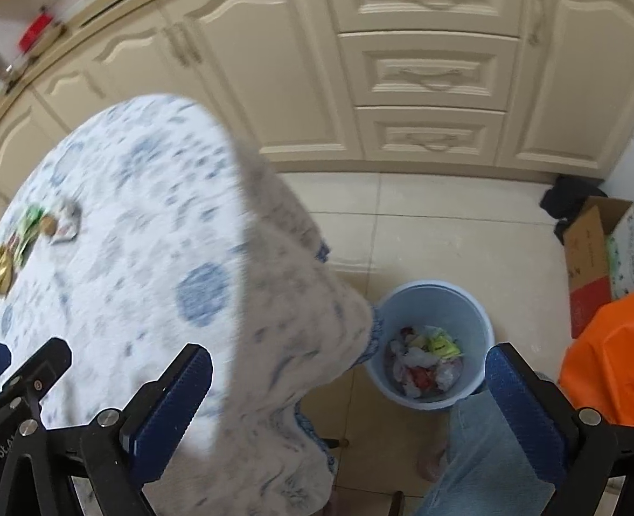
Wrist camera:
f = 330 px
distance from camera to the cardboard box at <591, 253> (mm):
620
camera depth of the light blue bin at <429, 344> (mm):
753
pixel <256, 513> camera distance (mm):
195
